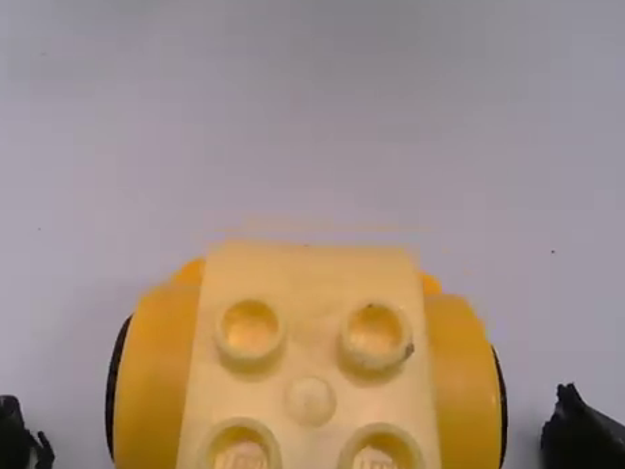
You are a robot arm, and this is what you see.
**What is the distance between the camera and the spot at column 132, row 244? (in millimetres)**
124 mm

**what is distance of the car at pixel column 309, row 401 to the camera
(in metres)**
0.068 m

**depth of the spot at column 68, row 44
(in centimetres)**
16.3 cm

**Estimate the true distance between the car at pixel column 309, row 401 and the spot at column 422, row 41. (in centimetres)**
14.0 cm

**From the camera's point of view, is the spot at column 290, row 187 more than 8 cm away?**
Yes

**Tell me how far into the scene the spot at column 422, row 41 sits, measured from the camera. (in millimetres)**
174 mm

